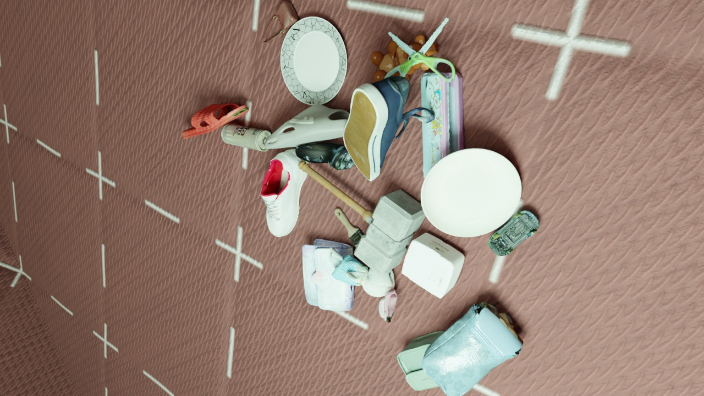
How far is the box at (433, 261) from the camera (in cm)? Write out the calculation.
Opposite edges: (407, 249), (457, 279)
Actual size parallel to the image plane ≈ 12.2 cm
Apparent size = √((457 − 407)² + (279 − 249)²) = 58 px
Focal length ≈ 500 px
Distance = focal length × actual size / apparent size = 500 × 12.2 / 58 = 105.2 cm
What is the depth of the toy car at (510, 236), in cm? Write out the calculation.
Opposite edges: (492, 251), (535, 214)
Actual size parallel to the image plane ≈ 10.4 cm
Apparent size = √((535 − 492)² + (251 − 214)²) = 57 px
Distance = focal length × actual size / apparent size = 500 × 10.4 / 57 = 91.2 cm
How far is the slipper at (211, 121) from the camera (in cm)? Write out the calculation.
Opposite edges: (182, 137), (247, 105)
Actual size parallel to the image plane ≈ 18.7 cm
Apparent size = √((247 − 182)² + (137 − 105)²) = 72 px
Distance = focal length × actual size / apparent size = 500 × 18.7 / 72 = 129.9 cm
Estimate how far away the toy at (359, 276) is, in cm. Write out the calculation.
Opposite edges: (331, 253), (395, 307)
Actual size parallel to the image plane ≈ 18.8 cm
Apparent size = √((395 − 331)² + (307 − 253)²) = 84 px
Distance = focal length × actual size / apparent size = 500 × 18.8 / 84 = 111.9 cm
